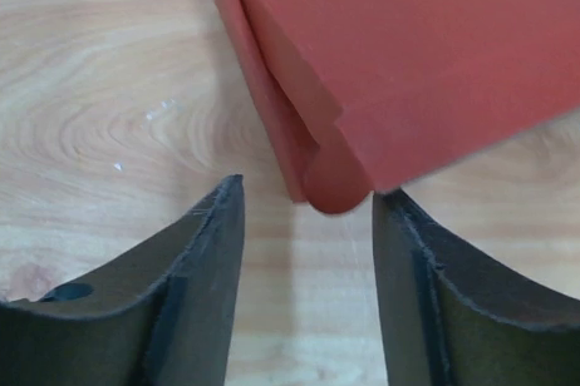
Question: how far is the narrow red box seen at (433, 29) away from the gripper tips
Answer: ~5.5 cm

